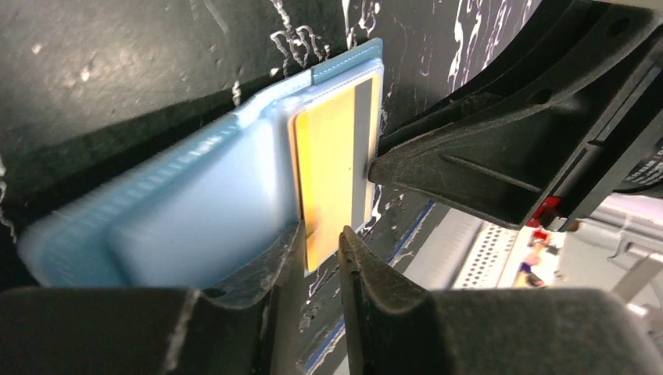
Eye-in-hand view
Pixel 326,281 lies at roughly 0.22 m from the camera.
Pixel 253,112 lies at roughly 0.11 m from the camera.
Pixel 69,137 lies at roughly 0.08 m from the camera.
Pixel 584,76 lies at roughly 0.13 m from the camera.
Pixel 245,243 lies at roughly 0.12 m from the camera.
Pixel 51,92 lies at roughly 0.07 m from the camera.
